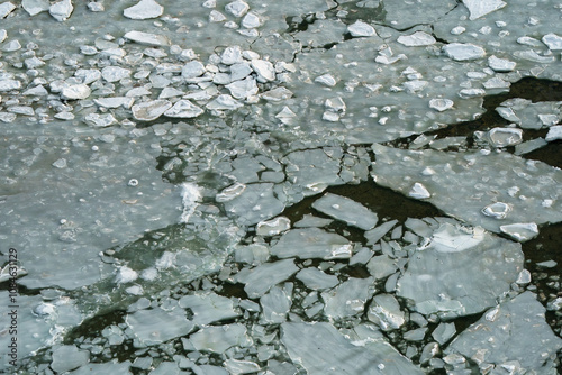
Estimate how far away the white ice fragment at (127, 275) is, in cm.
2402.5
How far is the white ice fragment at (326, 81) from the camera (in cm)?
2734.1
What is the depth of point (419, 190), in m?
25.164
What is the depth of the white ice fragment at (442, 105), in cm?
2678.9
